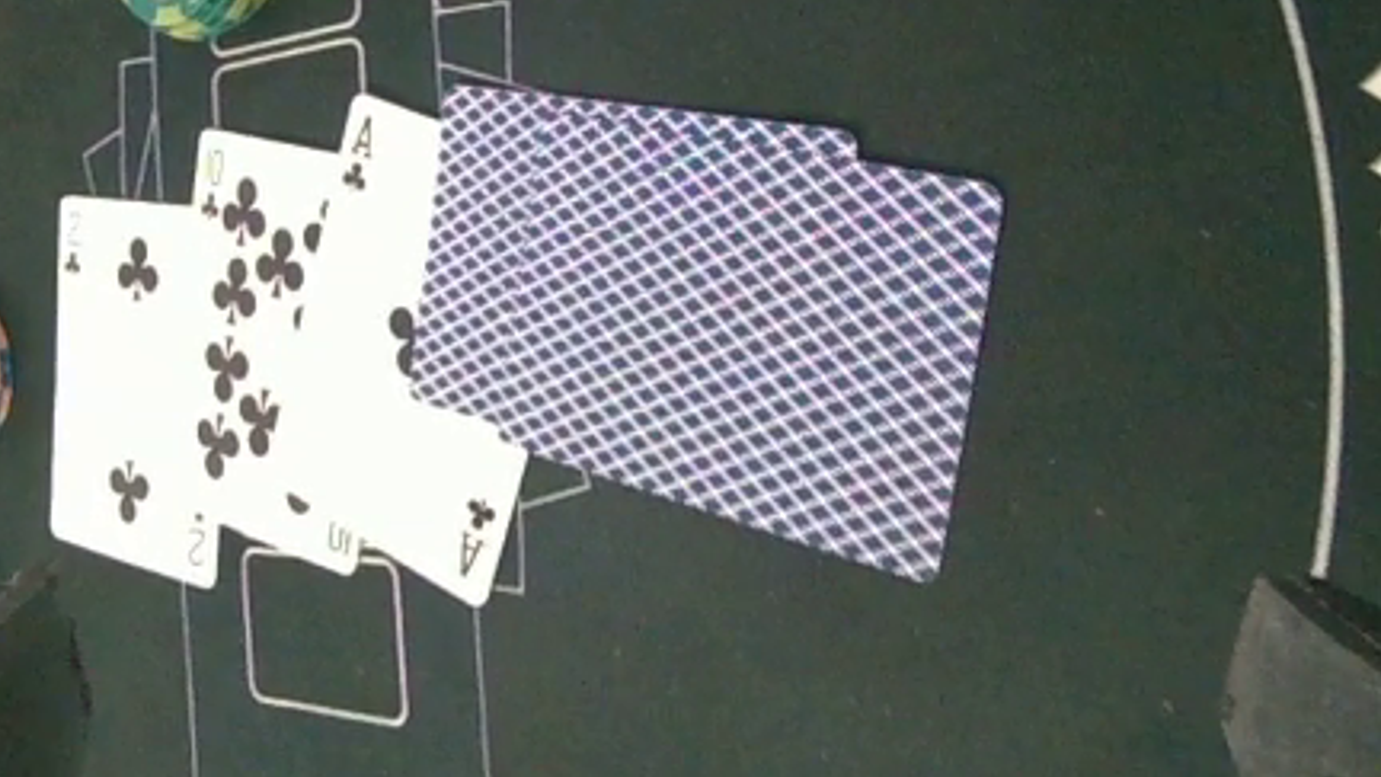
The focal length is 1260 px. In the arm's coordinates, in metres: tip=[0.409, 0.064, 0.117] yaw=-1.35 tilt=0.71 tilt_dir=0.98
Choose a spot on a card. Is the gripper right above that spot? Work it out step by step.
Card: at (132, 257)
Where the gripper would land: (1010, 460)
Gap right in the image ≈ -0.204 m
Gap up in the image ≈ 0.030 m
Image right, in the arm's axes = (cos(yaw), sin(yaw)) = (cos(-1.35), sin(-1.35)) = (0.219, -0.976)
Image up, in the arm's axes = (-sin(yaw), cos(yaw)) = (0.976, 0.219)
Move = gap right × image right + gap up × image up = -0.204 × (0.219, -0.976) + 0.030 × (0.976, 0.219) = (-0.015, 0.206) m
New position = tip + move = (0.409, 0.064) + (-0.015, 0.206) = (0.394, 0.270) m
Distance to move = √((-0.015)² + 0.206²) = 0.207 m
Lined up (within 0.02 m)? 0.207 ≥ 0.02, so no
